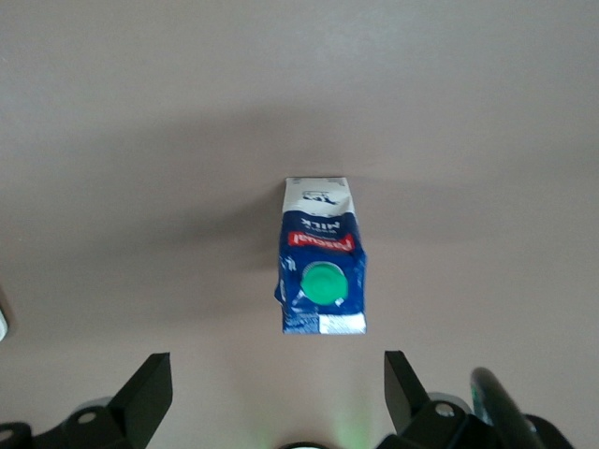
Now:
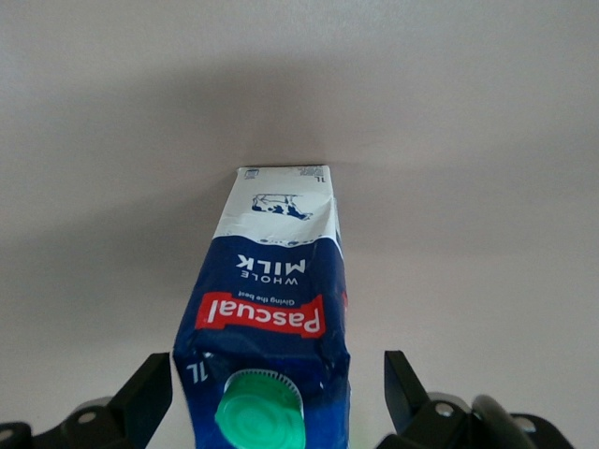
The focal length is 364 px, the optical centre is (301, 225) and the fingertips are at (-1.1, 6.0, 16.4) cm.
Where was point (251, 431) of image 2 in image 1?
[319, 290]
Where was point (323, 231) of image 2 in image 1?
[347, 209]
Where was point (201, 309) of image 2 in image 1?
[289, 237]
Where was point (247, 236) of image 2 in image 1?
[303, 211]
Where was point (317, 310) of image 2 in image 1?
[348, 240]
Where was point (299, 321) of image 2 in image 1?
[339, 245]
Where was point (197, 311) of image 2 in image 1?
[287, 238]
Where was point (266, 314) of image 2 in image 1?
[322, 242]
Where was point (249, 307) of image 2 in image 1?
[313, 238]
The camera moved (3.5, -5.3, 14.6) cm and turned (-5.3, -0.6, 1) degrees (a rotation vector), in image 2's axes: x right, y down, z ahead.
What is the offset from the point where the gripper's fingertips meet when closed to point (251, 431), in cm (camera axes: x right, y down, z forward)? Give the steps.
Same point in image 1: (319, 290)
Lens distortion: small
Corrected for the turn = (319, 290) rotated by (5.3, 0.6, -1) degrees = (323, 255)
Disparity in y = 255 - 431 = -176 px
Pixels from centre = 255 - 225 = 30 px
Depth = (focal length · move down - pixels from centre · move ahead) / disparity = (364 · (-5.3) - 30 · 14.6) / (-176) = (-1929.2 - 438) / (-176) = -2367.2 / (-176) = 13.4 cm
Right of the camera = (x - centre x) · depth / focal length = (251 - 301) · 13.4 / 364 = -1.8 cm
Down from the camera = (y - centre y) · depth / focal length = (431 - 225) · 13.4 / 364 = 7.6 cm
Offset = (right, down, depth) - fingertips = (-1.8, 7.6, 13.4) - (-1.1, 6.0, 16.4) = (-0.7, 1.6, -3.0) cm
Between the fingers? maybe
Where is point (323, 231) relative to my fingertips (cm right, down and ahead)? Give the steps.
Same point in image 1: (347, 209)
Lens distortion: small
Corrected for the turn = (347, 209) rotated by (5.3, 0.6, -1) degrees = (351, 174)
Disparity in y = 174 - 231 = -57 px
Pixels from centre = 174 - 225 = -51 px
Depth = (focal length · move down - pixels from centre · move ahead) / disparity = (364 · (-5.3) - (-51) · 14.6) / (-57) = (-1929.2 - (-744.6)) / (-57) = -1184.6 / (-57) = 20.8 cm
Right of the camera = (x - centre x) · depth / focal length = (323 - 301) · 20.8 / 364 = 1.3 cm
Down from the camera = (y - centre y) · depth / focal length = (231 - 225) · 20.8 / 364 = 0.3 cm
Offset = (right, down, depth) - fingertips = (1.3, 0.3, 20.8) - (-1.1, 6.0, 16.4) = (2.4, -5.7, 4.4) cm
Between the fingers? no
